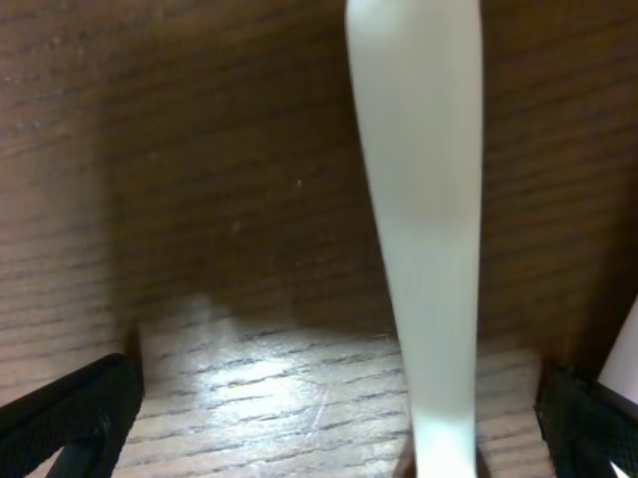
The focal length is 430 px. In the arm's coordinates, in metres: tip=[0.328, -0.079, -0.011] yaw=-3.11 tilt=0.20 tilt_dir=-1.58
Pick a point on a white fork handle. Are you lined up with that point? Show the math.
White fork handle: at (418, 199)
Where the gripper would land: (335, 387)
Offset right in the picture ≈ 0.016 m
Offset up in the picture ≈ 0.044 m
Picture right, in the arm's axes = (cos(yaw), sin(yaw)) = (cos(-3.11), sin(-3.11)) = (-1.000, -0.032)
Picture up, in the arm's axes = (-sin(yaw), cos(yaw)) = (0.032, -1.000)
Move = offset right * picture right + offset up * picture up = 0.016 * (-1.000, -0.032) + 0.044 * (0.032, -1.000) = (-0.015, -0.045) m
New position = tip + move = (0.328, -0.079) + (-0.015, -0.045) = (0.313, -0.124) m
Distance to move = sqrt((-0.015)^2 + (-0.045)^2) = 0.047 m
Lined up (within 0.02 m)? 0.047 >= 0.02, so no
